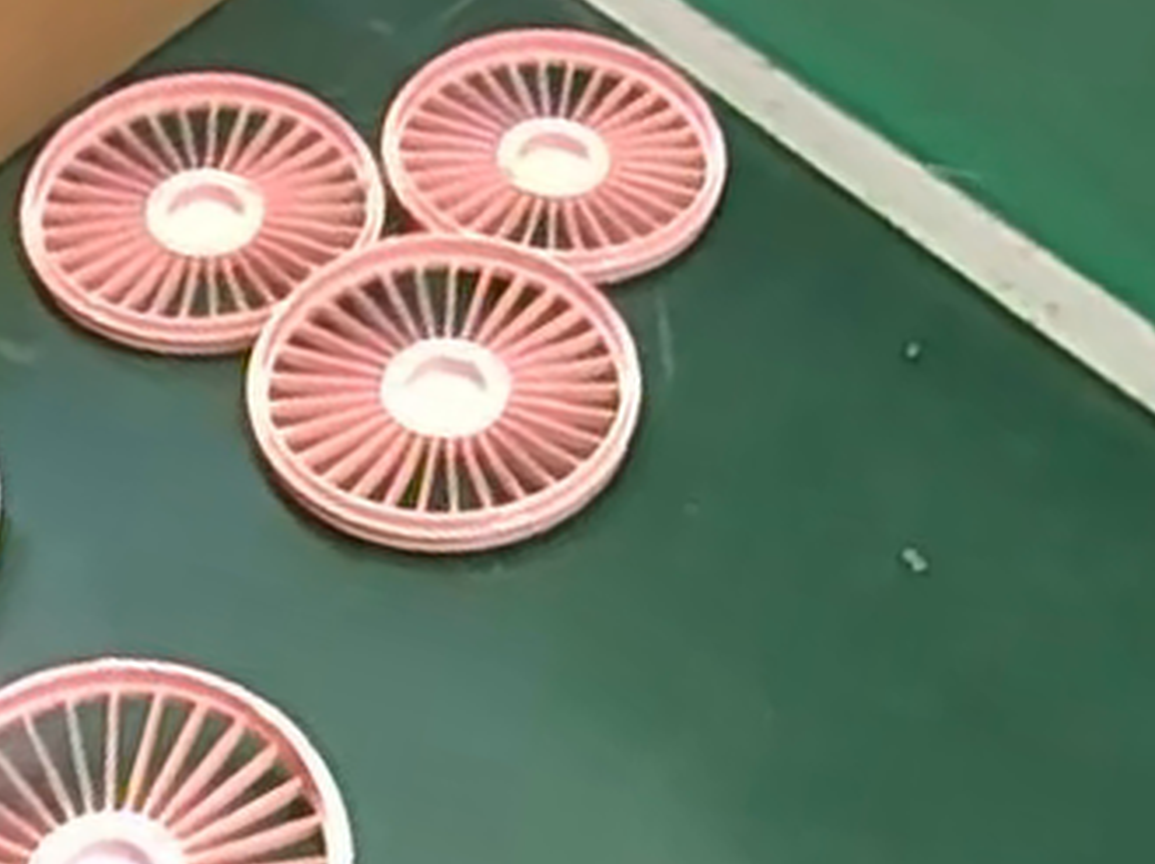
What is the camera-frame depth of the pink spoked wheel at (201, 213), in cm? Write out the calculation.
Edges: (16, 213), (385, 213)
Actual span across the line of sight ~ 9.3 cm
Span in pixels = 385 - 16 = 369 px
Focal length ~ 2100 px
Depth = focal length * actual span / span in pixels = 2100 * 9.3 / 369 = 52.9 cm
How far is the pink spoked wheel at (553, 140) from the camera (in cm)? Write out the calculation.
Edges: (378, 155), (728, 155)
Actual span across the line of sight ~ 9.2 cm
Span in pixels = 728 - 378 = 350 px
Depth = focal length * actual span / span in pixels = 2100 * 9.2 / 350 = 55.2 cm
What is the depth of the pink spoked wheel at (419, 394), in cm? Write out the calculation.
Edges: (243, 394), (643, 394)
Actual span across the line of sight ~ 9.2 cm
Span in pixels = 643 - 243 = 400 px
Depth = focal length * actual span / span in pixels = 2100 * 9.2 / 400 = 48.3 cm
